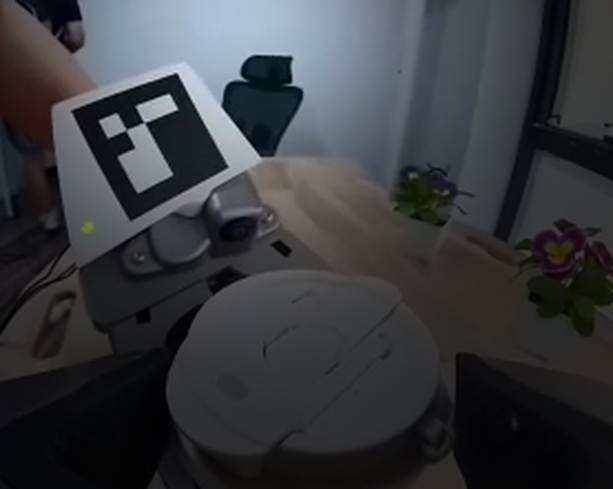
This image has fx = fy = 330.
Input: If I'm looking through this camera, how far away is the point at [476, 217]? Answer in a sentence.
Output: The point at [476, 217] sits 5.0 feet from the camera.
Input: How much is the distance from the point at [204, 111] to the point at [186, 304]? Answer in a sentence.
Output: The direct distance between the point at [204, 111] and the point at [186, 304] works out to 0.3 feet.
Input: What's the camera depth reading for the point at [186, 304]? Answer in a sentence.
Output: From the lens, the point at [186, 304] is about 0.5 feet away.
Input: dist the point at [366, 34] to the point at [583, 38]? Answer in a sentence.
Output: The 3D distance between the point at [366, 34] and the point at [583, 38] comes to 5.0 feet.
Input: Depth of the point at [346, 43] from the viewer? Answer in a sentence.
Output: The camera is separated from the point at [346, 43] by 7.0 feet.
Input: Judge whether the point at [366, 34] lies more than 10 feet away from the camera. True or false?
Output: false
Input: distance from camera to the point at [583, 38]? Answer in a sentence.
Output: From the lens, the point at [583, 38] is about 3.1 feet away.
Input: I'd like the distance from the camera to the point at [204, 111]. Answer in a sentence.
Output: The scene depth at the point at [204, 111] is 0.5 feet.
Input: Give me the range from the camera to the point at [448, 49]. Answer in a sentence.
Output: Measured from the camera, the point at [448, 49] is 5.3 feet away.
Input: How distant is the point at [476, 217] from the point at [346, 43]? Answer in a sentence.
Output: As the crow flies, the point at [346, 43] to the point at [476, 217] is 5.2 feet.
